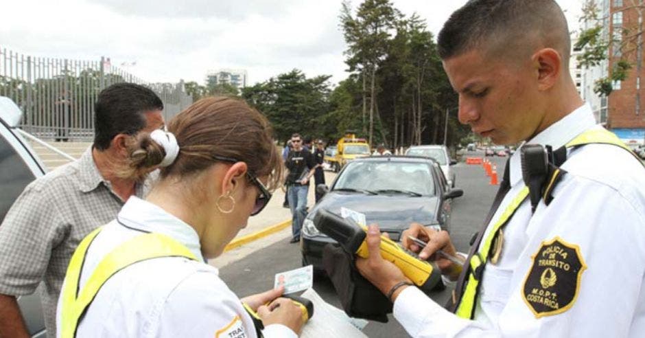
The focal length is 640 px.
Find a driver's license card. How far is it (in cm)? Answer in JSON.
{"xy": [295, 279], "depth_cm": 119.8}
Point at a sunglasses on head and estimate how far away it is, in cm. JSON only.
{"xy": [255, 182], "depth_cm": 104.5}
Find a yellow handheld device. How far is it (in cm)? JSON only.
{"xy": [388, 248], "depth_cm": 114.0}
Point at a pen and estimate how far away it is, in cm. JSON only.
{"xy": [438, 251], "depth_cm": 131.0}
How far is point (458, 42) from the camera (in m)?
1.097
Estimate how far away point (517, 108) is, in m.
1.063
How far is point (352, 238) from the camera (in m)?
1.122
